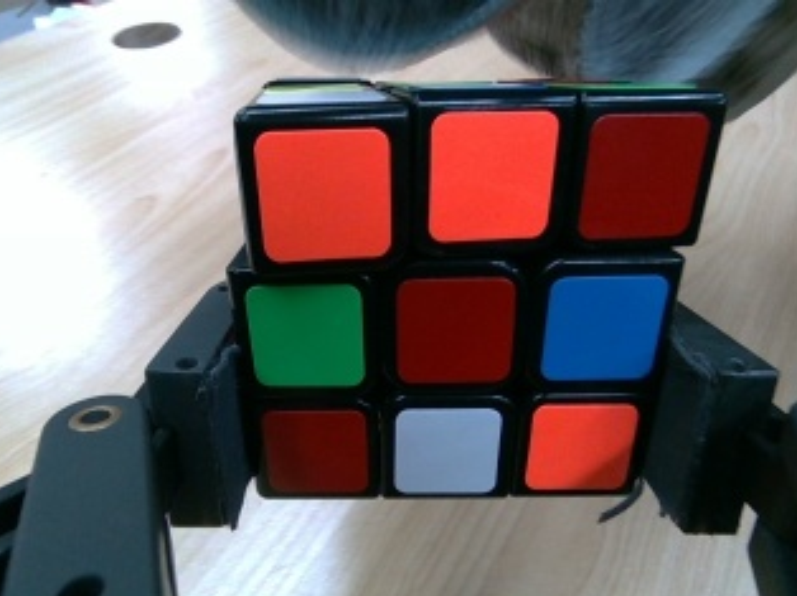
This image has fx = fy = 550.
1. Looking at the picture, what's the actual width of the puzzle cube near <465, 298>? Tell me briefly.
2.4 in wide.
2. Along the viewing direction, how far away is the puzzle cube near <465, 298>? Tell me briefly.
Its depth is about 3.0 in.
